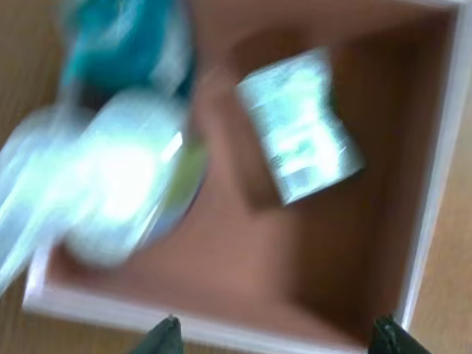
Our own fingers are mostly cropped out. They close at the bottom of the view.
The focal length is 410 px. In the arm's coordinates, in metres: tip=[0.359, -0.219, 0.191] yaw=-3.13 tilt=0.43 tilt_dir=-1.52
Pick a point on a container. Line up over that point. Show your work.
Container: pixel (276, 276)
Spot straight below the gripper: (284, 233)
Offset right in the image ~ -0.005 m
Offset up in the image ~ -0.031 m
Image right, in the arm's axes = (cos(yaw), sin(yaw)) = (cos(-3.13), sin(-3.13)) = (-1.000, -0.012)
Image up, in the arm's axes = (-sin(yaw), cos(yaw)) = (0.012, -1.000)
Move = offset right * image right + offset up * image up = -0.005 * (-1.000, -0.012) + (-0.031) * (0.012, -1.000) = (0.005, 0.031) m
Target = tip + move = (0.359, -0.219) + (0.005, 0.031) = (0.364, -0.188) m
Distance to move = sqrt(0.005**2 + 0.031**2) = 0.031 m
Already lined up (within 0.02 m)? 0.031 >= 0.02, so no
